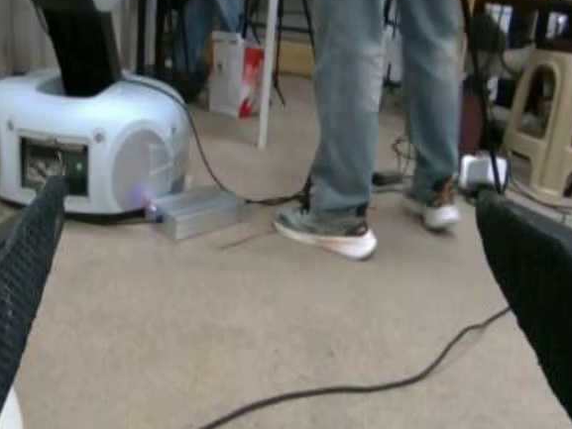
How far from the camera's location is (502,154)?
2018 millimetres

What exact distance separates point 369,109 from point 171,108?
18.84 inches

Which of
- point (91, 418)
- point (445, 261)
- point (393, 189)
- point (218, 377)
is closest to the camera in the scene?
point (91, 418)

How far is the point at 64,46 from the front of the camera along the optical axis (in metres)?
1.120

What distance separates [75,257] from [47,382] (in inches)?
13.56

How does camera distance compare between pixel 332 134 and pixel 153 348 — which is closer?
pixel 153 348

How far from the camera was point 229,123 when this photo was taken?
7.022 ft

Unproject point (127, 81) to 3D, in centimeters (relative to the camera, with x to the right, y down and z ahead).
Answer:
(-41.0, -25.6, 121.0)

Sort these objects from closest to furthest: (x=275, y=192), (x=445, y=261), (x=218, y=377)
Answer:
(x=218, y=377) → (x=445, y=261) → (x=275, y=192)

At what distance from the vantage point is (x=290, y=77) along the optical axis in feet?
11.533

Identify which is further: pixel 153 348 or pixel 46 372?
pixel 153 348

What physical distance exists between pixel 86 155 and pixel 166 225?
0.216 metres

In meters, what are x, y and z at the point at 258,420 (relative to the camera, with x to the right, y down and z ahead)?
(-0.040, 0.216, 0.669)

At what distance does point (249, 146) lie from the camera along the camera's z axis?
1860 mm

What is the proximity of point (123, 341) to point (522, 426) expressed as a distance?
0.619 meters

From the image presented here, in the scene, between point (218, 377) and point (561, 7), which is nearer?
point (218, 377)

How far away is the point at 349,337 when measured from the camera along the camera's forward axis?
2.881ft

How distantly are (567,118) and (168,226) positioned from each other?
4.689 feet

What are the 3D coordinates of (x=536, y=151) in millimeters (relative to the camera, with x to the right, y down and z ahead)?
(904, -172, 1843)

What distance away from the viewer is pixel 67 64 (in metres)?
1.150

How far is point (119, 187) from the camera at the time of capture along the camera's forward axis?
109.0cm

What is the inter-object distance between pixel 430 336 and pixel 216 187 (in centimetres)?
62.7

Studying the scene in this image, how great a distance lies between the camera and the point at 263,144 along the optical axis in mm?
1855
